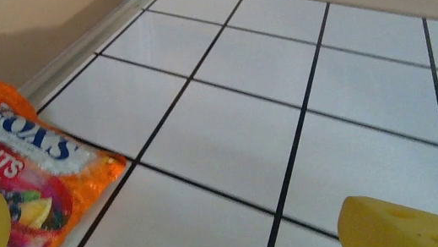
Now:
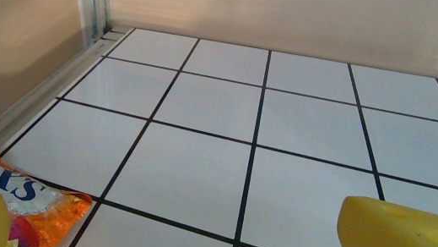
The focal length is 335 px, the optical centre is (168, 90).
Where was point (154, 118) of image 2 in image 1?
[195, 76]
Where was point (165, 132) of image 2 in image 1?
[206, 92]
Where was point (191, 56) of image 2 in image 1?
[238, 9]
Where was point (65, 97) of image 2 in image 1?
[103, 53]
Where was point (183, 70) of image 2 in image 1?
[228, 25]
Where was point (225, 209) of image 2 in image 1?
[267, 178]
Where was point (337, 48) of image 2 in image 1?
[411, 0]
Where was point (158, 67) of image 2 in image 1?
[201, 21]
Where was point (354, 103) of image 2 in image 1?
[428, 66]
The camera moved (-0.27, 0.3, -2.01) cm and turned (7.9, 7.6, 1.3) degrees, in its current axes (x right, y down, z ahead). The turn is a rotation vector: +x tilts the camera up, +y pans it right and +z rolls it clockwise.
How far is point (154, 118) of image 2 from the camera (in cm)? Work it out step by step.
Same point in image 1: (195, 76)
Lens distortion: small
With the camera's turn undone = (195, 76) rotated by (-7.9, -7.6, -1.3) degrees = (151, 122)
Shift in y = 122 - 118 = 4 px, too small to triangulate
Depth by eye ~ 32.5 cm
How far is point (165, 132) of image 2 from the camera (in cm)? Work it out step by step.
Same point in image 1: (206, 92)
Lens distortion: small
With the camera's turn undone = (206, 92) rotated by (-7.9, -7.6, -1.3) degrees = (162, 138)
Shift in y = 138 - 132 = 6 px, too small to triangulate
Depth by eye ~ 30.7 cm
